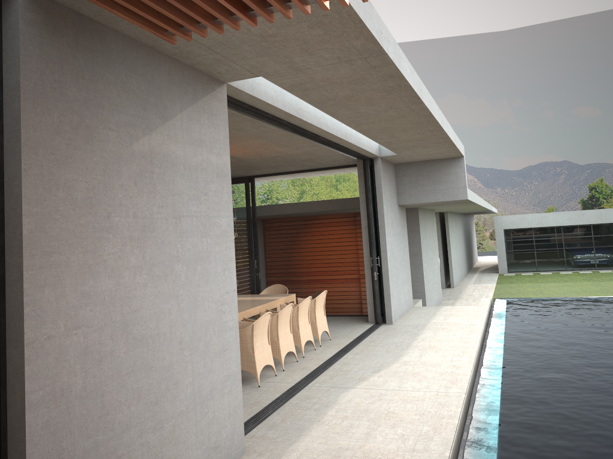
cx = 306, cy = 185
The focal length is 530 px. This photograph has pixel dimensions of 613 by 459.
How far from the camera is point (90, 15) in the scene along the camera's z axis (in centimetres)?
326

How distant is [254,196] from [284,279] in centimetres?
443

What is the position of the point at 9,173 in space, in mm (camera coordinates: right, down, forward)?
(-1538, -60, 2744)

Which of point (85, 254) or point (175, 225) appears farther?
point (175, 225)

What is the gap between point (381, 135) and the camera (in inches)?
321

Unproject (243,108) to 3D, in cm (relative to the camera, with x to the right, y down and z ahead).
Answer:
(-67, -83, 569)

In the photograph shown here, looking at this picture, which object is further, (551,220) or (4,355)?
(551,220)

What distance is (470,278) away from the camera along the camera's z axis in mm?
23885

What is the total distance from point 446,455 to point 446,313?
7041mm

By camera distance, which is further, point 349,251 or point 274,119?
point 349,251

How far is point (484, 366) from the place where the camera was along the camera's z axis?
683cm

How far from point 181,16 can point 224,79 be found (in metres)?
1.76

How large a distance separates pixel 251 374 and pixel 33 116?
518cm

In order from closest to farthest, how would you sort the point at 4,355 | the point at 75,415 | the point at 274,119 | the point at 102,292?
the point at 4,355, the point at 75,415, the point at 102,292, the point at 274,119

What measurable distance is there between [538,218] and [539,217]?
0.26 feet

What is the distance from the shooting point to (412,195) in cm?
1162

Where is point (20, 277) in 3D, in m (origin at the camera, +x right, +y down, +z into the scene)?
(-1.45, 0.46, 2.67)

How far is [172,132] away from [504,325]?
25.1 feet

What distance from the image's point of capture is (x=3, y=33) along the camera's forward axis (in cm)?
283

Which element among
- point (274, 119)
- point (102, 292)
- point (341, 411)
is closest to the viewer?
point (102, 292)

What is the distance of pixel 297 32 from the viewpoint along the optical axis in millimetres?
3744

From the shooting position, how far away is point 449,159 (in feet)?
37.4

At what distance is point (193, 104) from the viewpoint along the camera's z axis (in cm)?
430
